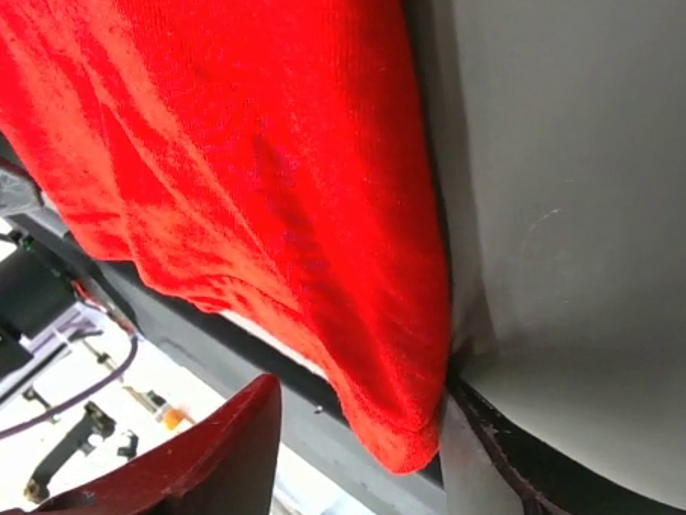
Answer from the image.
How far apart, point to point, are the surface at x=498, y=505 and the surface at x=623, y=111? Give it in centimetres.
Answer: 5.2 centimeters.
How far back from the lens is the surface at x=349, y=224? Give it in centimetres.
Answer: 10.7 centimeters.
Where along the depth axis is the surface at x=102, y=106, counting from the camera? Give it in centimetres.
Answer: 16.0 centimeters.
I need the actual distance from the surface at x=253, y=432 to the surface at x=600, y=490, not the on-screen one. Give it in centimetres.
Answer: 5.9 centimeters.
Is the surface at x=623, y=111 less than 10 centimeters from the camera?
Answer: Yes.
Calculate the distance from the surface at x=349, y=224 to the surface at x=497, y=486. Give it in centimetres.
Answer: 5.1 centimeters.
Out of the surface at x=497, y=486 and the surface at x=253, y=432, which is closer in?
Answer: The surface at x=497, y=486.
